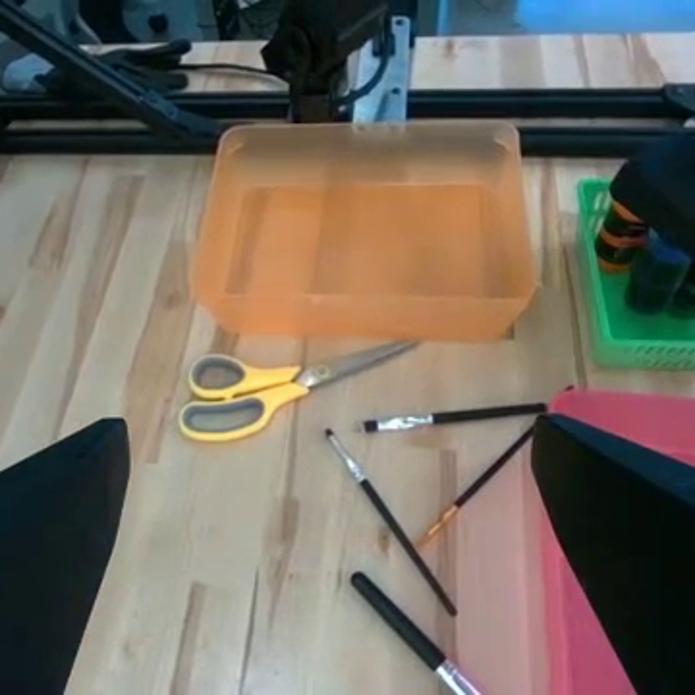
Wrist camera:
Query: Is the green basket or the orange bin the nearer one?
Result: green basket
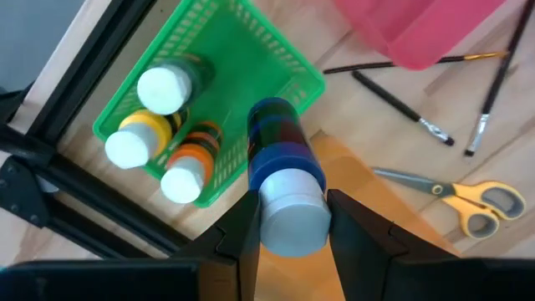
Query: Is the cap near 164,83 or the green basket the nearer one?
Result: cap
